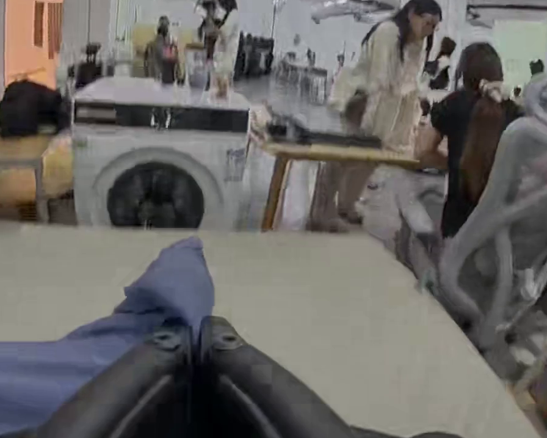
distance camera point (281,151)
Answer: 111.2 cm
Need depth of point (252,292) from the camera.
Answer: 71.6 cm
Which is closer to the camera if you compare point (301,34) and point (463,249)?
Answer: point (463,249)
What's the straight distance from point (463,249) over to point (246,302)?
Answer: 65.5 cm
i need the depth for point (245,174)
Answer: 117.4 cm
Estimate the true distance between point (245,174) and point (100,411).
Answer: 113.0 cm
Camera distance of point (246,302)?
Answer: 68.7 cm
